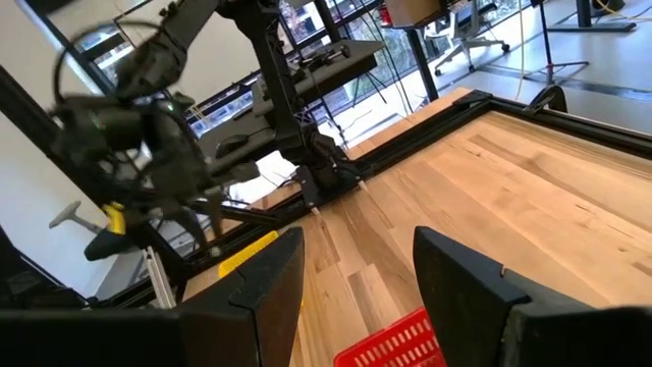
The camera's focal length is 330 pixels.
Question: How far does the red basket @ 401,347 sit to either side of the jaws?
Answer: Right by 5.9 centimetres

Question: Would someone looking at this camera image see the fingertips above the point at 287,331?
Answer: Yes

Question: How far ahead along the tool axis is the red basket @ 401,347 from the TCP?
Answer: 15.3 centimetres

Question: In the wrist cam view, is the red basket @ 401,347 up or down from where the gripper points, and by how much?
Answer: Down by 21.2 centimetres

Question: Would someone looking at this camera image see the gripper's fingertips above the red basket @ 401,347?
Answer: Yes

